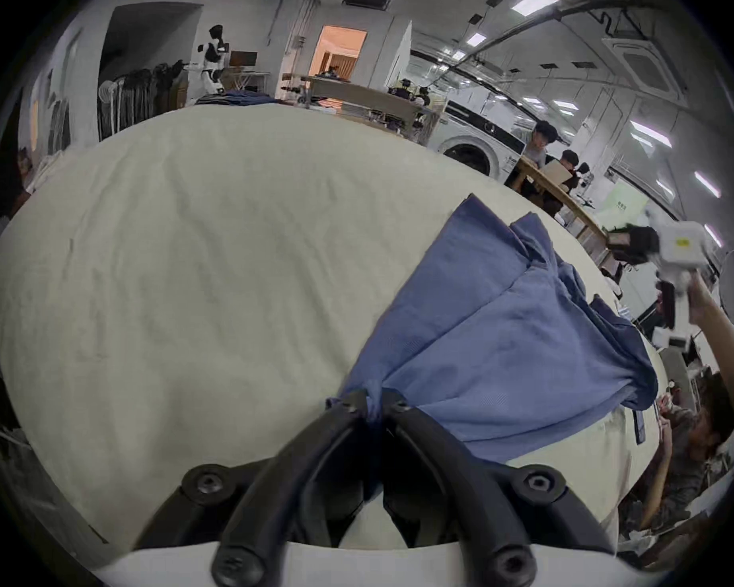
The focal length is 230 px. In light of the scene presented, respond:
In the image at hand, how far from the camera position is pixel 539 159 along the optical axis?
4.998 feet

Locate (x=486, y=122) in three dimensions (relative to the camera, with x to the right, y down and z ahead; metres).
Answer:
(0.707, -1.016, 0.965)

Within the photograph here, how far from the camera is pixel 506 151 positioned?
106.4 cm

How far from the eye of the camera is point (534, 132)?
137.8cm

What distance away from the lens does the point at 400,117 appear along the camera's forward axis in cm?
117.5

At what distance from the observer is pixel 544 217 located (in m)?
0.774

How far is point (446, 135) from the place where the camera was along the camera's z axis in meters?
1.085

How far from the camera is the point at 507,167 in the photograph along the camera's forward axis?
3.756ft

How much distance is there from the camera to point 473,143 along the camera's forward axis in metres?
1.089

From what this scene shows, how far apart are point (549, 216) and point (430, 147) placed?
80.6 cm

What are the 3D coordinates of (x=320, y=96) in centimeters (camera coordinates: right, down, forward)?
(-31.1, -130.4, 110.7)

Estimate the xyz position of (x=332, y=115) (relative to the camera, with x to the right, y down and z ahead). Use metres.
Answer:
(-0.144, -0.727, 0.734)

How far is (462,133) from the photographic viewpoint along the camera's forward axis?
1053 millimetres

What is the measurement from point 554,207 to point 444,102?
1.720 m
